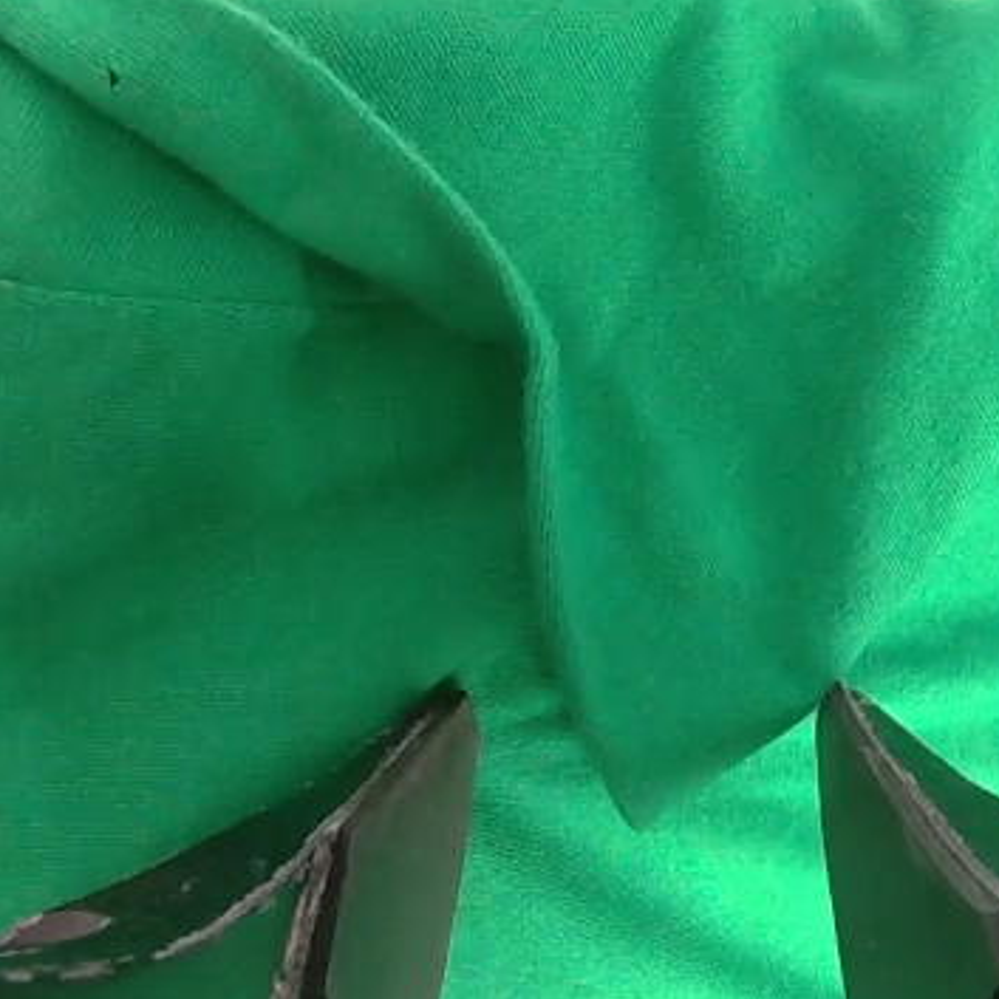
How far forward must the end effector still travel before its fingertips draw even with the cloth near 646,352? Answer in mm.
~29 mm
